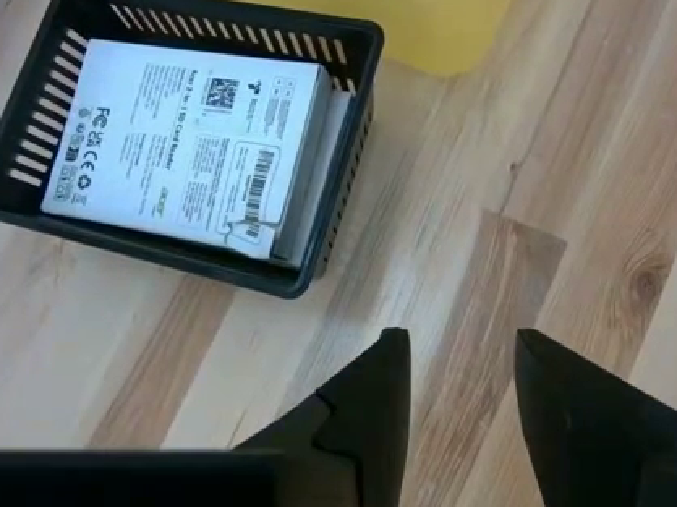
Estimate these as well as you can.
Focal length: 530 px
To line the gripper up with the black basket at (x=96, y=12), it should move 15.9 cm to the left and 8.2 cm up.
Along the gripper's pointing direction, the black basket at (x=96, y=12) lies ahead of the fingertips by 16.7 cm.
